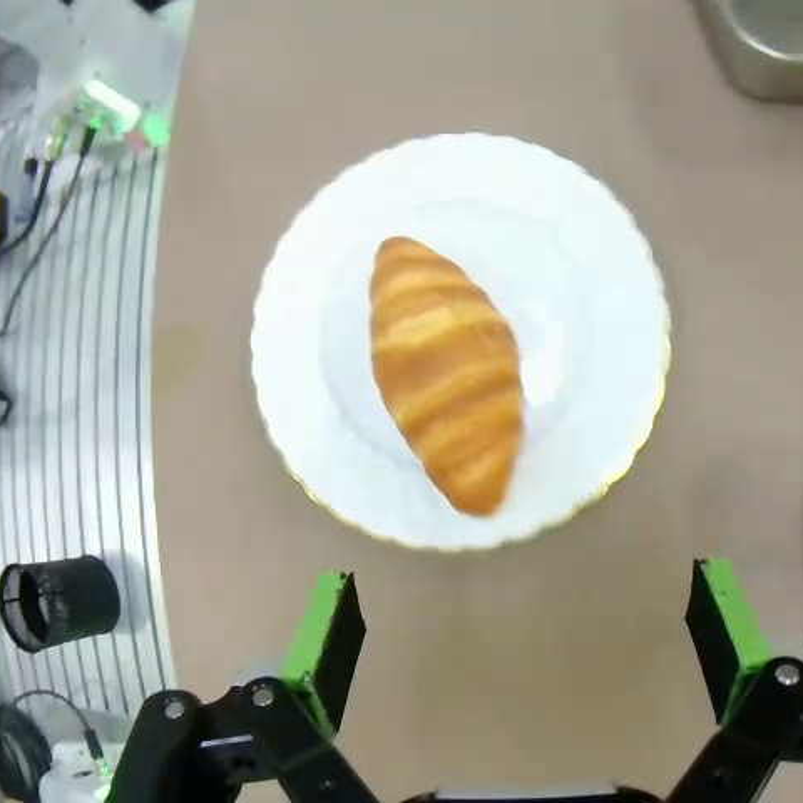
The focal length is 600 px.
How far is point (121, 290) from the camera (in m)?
0.526
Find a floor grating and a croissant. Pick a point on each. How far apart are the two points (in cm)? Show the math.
Floor grating: at (40, 385), depth ≈ 53.1 cm
Croissant: at (445, 393), depth ≈ 27.0 cm
Offset in the image plane ≈ 47.5 cm
Depth offset = 53.1 - 27.0 = 26.1 cm
Straight-line distance = √(offset in the image plane² + depth offset²) = √(47.5² + 26.1²) = 54.2 cm
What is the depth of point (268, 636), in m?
0.316
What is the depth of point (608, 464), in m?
0.286
